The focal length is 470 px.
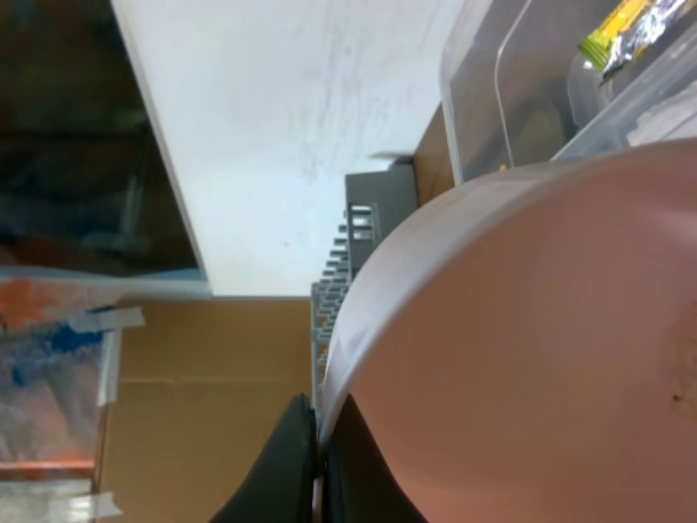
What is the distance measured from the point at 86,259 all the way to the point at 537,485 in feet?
4.285

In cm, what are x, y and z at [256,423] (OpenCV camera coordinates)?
(-23.0, 40.2, 115.6)

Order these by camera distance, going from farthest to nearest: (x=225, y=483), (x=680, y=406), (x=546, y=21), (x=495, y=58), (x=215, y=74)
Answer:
(x=225, y=483) > (x=215, y=74) > (x=495, y=58) > (x=546, y=21) > (x=680, y=406)

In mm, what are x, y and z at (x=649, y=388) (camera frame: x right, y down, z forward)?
(92, 39, 150)

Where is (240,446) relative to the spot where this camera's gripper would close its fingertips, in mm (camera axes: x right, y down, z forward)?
(-258, 416, 1035)

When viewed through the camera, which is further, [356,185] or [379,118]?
[356,185]

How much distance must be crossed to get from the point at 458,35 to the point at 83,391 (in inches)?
44.29

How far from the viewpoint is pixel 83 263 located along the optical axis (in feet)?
3.961

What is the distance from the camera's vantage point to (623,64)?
0.262 m

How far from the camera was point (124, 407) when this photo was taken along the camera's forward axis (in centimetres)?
111.1

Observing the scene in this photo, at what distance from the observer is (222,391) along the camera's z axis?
1167 mm

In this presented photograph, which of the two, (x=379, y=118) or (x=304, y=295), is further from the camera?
(x=304, y=295)

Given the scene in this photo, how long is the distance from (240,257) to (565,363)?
0.929 m

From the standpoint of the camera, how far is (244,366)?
119.9 centimetres

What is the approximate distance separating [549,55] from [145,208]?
118.2 centimetres

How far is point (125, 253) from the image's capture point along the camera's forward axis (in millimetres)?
1237

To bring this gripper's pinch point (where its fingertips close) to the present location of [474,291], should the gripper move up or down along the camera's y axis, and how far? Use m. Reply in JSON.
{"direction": "up", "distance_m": 0.026}

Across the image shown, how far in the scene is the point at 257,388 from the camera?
118.6 centimetres

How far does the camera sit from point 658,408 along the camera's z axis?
0.492 ft

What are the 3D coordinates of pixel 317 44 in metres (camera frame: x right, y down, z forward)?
(-0.034, -0.228, 0.491)

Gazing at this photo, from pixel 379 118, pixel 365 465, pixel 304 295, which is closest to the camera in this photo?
pixel 365 465

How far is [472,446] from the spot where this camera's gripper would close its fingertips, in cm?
7.6

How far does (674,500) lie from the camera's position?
0.477ft

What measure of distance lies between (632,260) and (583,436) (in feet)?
0.196

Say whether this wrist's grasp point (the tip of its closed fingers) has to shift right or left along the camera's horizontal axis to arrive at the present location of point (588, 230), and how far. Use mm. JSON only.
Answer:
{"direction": "right", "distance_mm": 71}

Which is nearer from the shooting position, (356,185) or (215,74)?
(215,74)

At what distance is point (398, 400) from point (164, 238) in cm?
125.5
